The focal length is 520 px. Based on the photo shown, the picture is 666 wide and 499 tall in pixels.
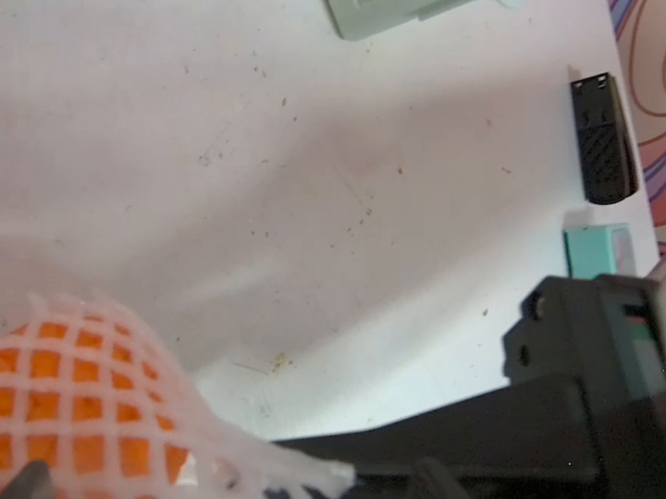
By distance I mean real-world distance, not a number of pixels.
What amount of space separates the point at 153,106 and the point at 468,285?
0.231m

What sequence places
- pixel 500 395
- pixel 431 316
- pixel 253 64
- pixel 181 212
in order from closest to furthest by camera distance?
pixel 500 395, pixel 181 212, pixel 253 64, pixel 431 316

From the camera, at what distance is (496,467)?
12.3 cm

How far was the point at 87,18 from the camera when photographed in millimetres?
166

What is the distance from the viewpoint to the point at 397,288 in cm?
29.3

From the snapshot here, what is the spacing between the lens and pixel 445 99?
1.124 ft

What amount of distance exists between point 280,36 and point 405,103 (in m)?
0.098

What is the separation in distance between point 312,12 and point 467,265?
177 millimetres

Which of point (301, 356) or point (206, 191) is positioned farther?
point (301, 356)

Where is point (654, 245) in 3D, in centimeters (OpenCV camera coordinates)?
(33.3, -0.9, 63.5)

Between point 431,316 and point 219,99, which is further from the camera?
point 431,316

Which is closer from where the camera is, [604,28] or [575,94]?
[575,94]

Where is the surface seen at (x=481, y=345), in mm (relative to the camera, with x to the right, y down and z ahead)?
(87, 54, 353)

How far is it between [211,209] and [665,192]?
2.042 feet

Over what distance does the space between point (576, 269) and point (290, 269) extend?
29.8 cm

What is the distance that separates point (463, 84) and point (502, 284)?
0.128 m

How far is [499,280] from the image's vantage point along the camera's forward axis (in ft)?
1.236

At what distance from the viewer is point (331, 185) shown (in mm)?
258

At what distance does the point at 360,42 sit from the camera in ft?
0.925

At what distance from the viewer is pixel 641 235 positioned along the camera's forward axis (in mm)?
603

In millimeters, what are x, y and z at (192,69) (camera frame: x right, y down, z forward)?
(-57, -69, 199)

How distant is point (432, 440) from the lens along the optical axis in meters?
0.127

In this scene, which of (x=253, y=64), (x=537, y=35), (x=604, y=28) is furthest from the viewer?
(x=604, y=28)
